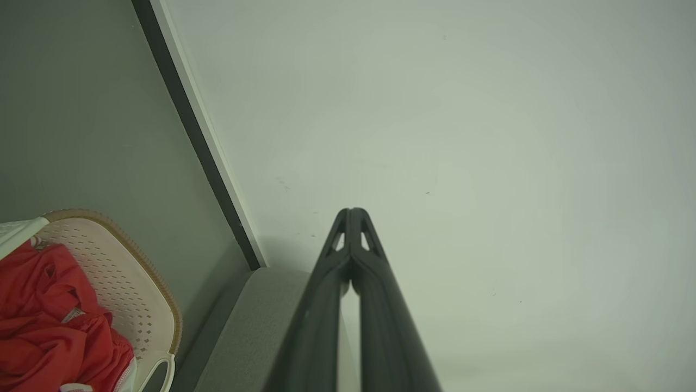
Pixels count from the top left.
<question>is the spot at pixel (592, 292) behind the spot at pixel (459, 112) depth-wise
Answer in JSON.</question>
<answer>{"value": true}</answer>
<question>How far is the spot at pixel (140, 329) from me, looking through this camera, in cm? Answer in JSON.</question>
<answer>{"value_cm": 43.6}</answer>
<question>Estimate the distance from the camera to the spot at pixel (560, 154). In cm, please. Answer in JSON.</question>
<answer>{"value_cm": 61.8}</answer>
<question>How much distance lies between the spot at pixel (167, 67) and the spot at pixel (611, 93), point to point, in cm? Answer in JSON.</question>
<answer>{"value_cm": 96.2}</answer>
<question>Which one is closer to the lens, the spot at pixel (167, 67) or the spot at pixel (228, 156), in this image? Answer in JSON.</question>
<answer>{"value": "spot at pixel (167, 67)"}</answer>
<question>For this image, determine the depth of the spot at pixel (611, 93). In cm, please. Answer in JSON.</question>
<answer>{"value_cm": 53.0}</answer>
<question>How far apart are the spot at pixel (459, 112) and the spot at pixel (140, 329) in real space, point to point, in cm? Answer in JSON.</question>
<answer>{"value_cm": 76.1}</answer>
